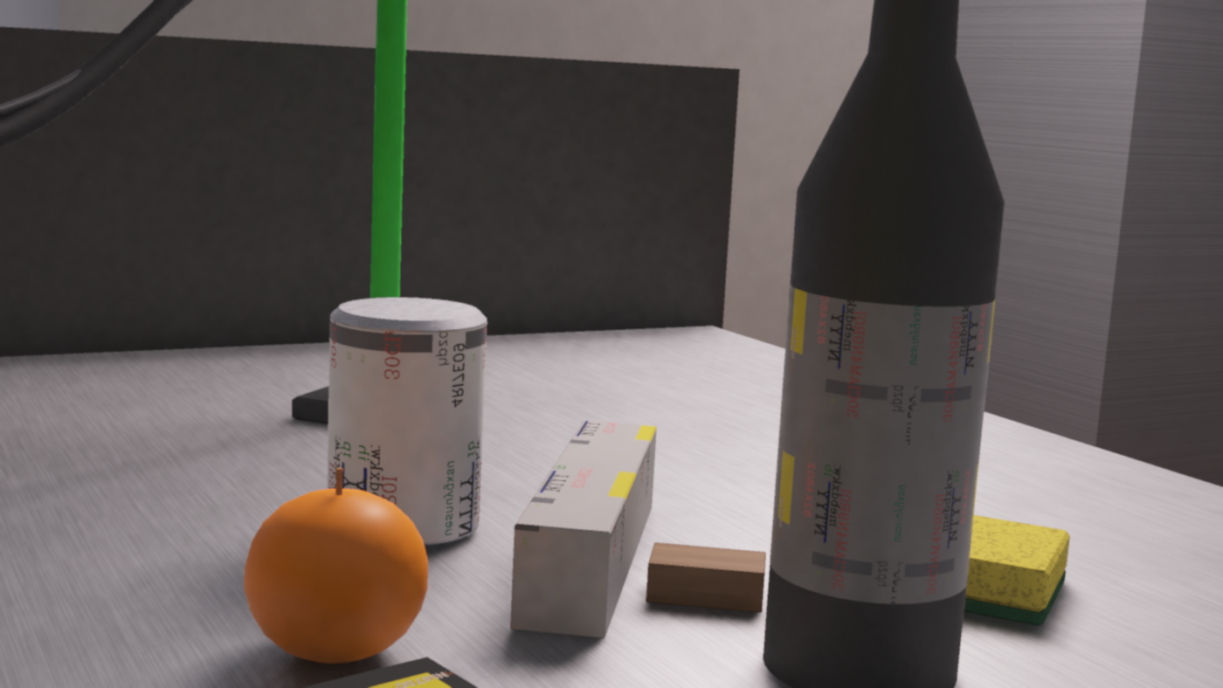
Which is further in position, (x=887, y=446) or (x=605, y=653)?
(x=605, y=653)

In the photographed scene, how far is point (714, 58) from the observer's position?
161.83 inches

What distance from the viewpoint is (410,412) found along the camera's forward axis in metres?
0.673

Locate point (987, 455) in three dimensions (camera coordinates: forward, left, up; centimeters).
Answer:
(93.1, -23.8, -7.1)

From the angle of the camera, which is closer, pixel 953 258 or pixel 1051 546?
pixel 953 258

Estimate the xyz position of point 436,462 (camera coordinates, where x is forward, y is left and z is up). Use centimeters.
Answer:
(68.2, 8.1, -5.5)

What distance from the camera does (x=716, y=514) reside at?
0.774 meters

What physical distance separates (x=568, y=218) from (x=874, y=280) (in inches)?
30.49

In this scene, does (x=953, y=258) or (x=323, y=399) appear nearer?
(x=953, y=258)

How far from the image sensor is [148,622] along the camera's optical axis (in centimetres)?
58.8

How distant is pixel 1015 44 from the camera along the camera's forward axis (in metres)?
2.359

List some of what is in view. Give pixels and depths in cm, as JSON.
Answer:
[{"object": "box", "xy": [583, 531], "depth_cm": 58.7}, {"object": "can", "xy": [410, 409], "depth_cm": 67.3}]

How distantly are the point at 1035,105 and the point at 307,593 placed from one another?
2016 millimetres

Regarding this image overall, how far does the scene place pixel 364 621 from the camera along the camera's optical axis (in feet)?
1.747

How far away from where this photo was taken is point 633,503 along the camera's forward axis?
0.674 m

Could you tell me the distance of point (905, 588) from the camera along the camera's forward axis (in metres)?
0.536

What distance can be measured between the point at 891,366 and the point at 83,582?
0.354 m

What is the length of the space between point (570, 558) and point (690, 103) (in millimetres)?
789
